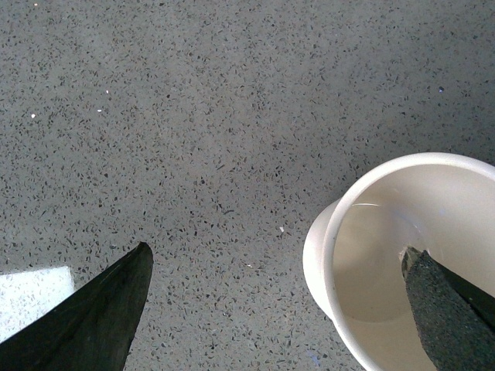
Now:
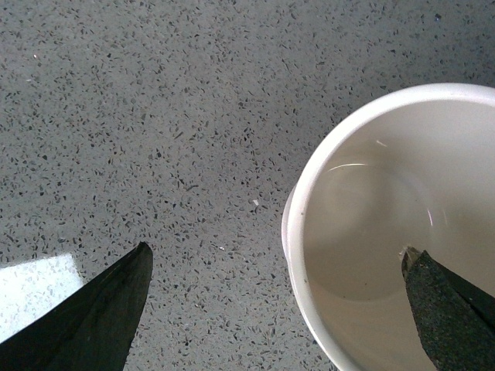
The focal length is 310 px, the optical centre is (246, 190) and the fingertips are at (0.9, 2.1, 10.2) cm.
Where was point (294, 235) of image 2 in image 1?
[327, 255]
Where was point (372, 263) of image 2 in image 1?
[378, 290]
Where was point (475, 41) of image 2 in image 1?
[471, 111]
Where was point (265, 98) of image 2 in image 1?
[295, 142]
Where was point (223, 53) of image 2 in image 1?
[262, 103]
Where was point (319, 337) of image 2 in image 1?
[346, 337]
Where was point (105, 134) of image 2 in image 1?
[159, 161]
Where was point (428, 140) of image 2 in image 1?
[428, 191]
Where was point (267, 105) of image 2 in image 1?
[296, 148]
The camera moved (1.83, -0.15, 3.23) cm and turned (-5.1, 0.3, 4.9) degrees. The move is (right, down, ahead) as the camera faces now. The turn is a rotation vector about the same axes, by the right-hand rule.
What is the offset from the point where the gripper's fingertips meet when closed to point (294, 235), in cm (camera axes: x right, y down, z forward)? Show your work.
Same point in image 1: (327, 255)
Lens distortion: small
With the camera's turn undone = (327, 255) rotated by (5.1, -0.3, -4.9) degrees = (328, 220)
Parallax in x = 328 − 294 = 34 px
Pixels from centre = 328 − 246 = 82 px
Depth = (focal length × move right − pixels from centre × move ahead) / parallax = (310 × 1.83 − 82 × 3.23) / 34 = (567.3 − 264.86) / 34 = 302.44 / 34 = 8.9 cm
Right of the camera = (x − centre x) × depth / focal length = (294 − 246) × 8.9 / 310 = 1.4 cm
Down from the camera = (y − centre y) × depth / focal length = (235 − 190) × 8.9 / 310 = 1.3 cm
Offset = (right, down, depth) − fingertips = (1.4, 1.3, 8.9) − (0.9, 2.1, 10.2) = (0.5, -0.8, -1.3) cm
Between the fingers? maybe
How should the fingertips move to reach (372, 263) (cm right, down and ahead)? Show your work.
Same point in image 1: (378, 290)
Lens distortion: small
With the camera's turn undone = (378, 290) rotated by (5.1, -0.3, -4.9) degrees = (380, 249)
Parallax in y = 249 − 263 = -14 px
Pixels from centre = 249 − 190 = 59 px
Depth = (focal length × move down − pixels from centre × move ahead) / parallax = (310 × (-0.15) − 59 × 3.23) / (-14) = (-46.5 − 190.57) / (-14) = -237.07 / (-14) = 16.9 cm
Right of the camera = (x − centre x) × depth / focal length = (372 − 246) × 16.9 / 310 = 6.9 cm
Down from the camera = (y − centre y) × depth / focal length = (263 − 190) × 16.9 / 310 = 4.0 cm
Offset = (right, down, depth) − fingertips = (6.9, 4.0, 16.9) − (0.9, 2.1, 10.2) = (6.0, 1.9, 6.7) cm
Between the fingers? no
